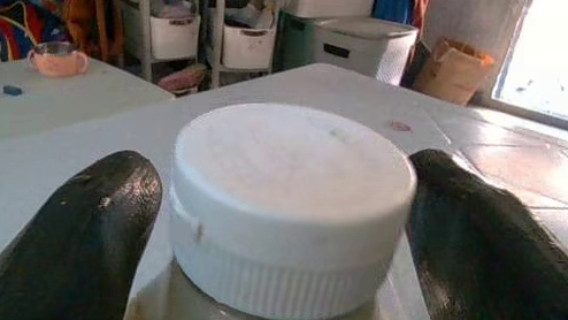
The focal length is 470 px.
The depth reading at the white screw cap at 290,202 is 6.2cm.
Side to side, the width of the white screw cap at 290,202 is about 3.5cm.
